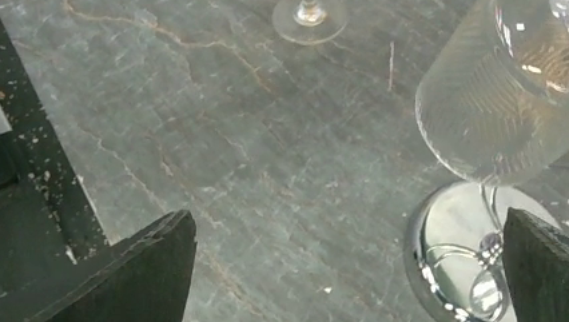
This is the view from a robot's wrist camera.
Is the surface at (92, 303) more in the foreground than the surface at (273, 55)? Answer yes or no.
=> Yes.
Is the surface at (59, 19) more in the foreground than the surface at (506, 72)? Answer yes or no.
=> No.
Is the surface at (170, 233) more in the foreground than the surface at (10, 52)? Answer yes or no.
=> Yes.
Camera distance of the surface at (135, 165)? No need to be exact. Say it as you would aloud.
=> Four hundred ninety-one millimetres.
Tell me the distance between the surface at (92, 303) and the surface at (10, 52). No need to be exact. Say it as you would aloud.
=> Five hundred eleven millimetres.
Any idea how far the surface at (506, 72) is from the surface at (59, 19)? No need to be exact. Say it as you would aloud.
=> Four hundred eighty-nine millimetres.
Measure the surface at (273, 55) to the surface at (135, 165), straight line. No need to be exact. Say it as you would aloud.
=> One hundred seventy-five millimetres.
